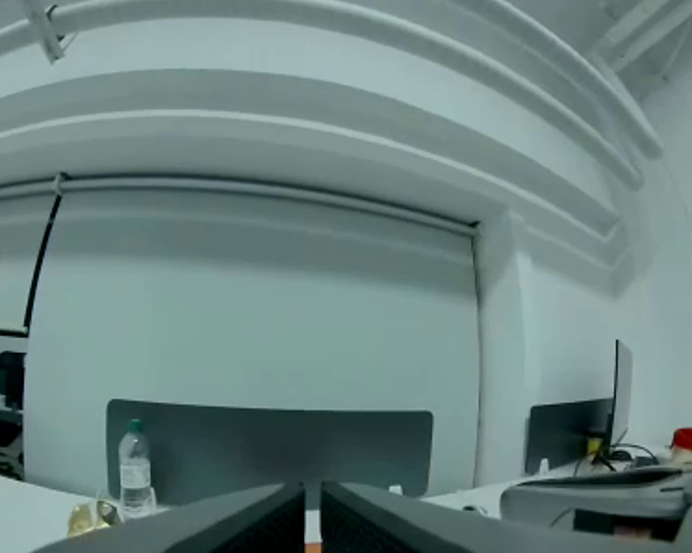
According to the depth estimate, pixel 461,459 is 94.6 centimeters from the camera.
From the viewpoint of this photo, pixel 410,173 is 104.0 centimeters away.
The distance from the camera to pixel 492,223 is 121.9 centimeters.
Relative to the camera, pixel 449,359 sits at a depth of 106.4 centimeters.
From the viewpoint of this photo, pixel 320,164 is 99.5 centimeters away.
